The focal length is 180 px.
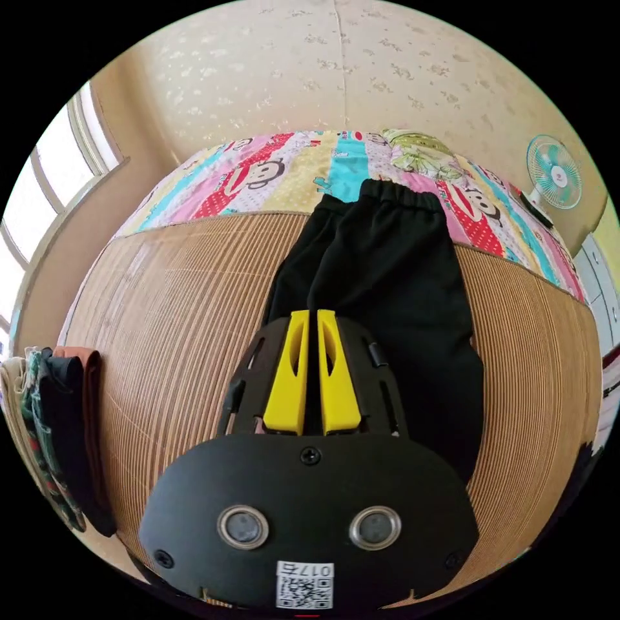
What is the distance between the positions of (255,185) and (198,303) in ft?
1.07

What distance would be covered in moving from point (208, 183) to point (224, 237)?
1.115 ft

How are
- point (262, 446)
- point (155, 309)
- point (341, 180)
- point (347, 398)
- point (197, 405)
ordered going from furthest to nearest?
point (341, 180), point (155, 309), point (197, 405), point (347, 398), point (262, 446)

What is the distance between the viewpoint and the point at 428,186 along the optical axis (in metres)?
0.31

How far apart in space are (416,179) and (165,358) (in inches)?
25.17

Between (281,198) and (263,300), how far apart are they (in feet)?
0.77

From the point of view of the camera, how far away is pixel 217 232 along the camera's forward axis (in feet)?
0.95

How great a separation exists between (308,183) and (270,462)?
0.43 m

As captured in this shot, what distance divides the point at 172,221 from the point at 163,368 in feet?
1.27

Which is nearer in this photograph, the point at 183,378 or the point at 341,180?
the point at 183,378

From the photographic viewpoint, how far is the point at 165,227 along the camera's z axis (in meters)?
0.35

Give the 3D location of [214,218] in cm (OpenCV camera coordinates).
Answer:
(-19.4, -20.0, 31.5)

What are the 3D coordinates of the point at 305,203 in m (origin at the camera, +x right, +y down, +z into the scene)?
(-0.003, -0.205, 0.294)

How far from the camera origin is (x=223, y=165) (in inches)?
18.90

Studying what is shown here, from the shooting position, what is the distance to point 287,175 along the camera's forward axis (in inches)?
14.19

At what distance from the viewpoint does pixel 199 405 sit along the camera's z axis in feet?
0.56

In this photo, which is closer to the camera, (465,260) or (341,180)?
(465,260)

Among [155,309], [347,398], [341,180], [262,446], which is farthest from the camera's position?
[341,180]

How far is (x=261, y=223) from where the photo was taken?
282mm

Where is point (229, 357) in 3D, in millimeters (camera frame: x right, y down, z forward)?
(-89, 48, 192)

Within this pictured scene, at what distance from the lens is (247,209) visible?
1.015ft

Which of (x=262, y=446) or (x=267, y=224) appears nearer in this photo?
(x=262, y=446)

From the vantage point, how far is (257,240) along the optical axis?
0.27 meters
